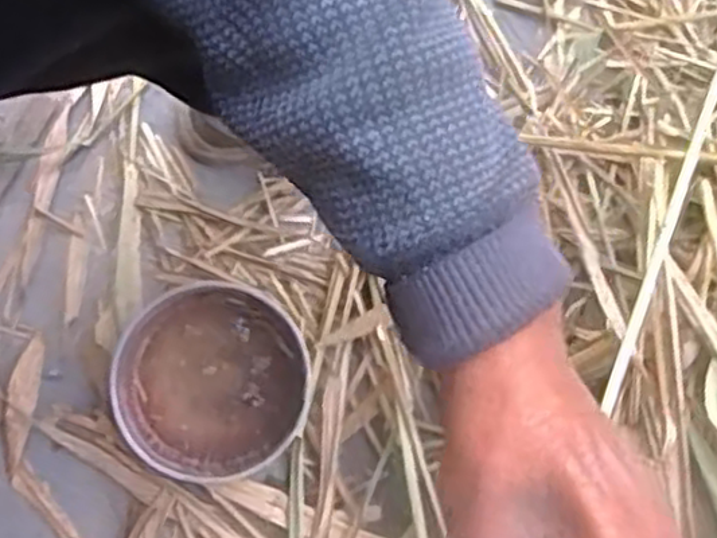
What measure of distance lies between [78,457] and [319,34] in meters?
0.59

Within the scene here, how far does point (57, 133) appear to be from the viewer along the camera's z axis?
33.13 inches

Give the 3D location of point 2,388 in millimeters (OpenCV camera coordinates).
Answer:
(-313, 103, 786)

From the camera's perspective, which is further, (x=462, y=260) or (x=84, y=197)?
(x=84, y=197)

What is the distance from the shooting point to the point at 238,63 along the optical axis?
0.32 meters

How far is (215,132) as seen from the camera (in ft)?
2.64

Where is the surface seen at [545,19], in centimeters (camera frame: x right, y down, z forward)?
(18.7, -25.1, 87.7)

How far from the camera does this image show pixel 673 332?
625 mm

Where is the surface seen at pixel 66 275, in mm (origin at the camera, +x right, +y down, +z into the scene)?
(-270, 5, 819)

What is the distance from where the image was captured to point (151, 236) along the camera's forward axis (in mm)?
829

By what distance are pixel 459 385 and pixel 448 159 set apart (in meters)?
0.08

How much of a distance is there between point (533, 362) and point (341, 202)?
3.41 inches

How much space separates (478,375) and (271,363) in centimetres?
49.7

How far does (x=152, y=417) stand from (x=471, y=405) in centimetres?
52.6

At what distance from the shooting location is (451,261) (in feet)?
0.97

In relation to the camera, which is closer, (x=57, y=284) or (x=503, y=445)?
(x=503, y=445)

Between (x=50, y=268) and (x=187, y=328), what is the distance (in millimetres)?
145

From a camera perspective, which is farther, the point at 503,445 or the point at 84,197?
the point at 84,197

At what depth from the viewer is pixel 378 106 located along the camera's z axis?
294 millimetres

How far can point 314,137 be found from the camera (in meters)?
0.30

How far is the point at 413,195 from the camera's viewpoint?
0.30 m
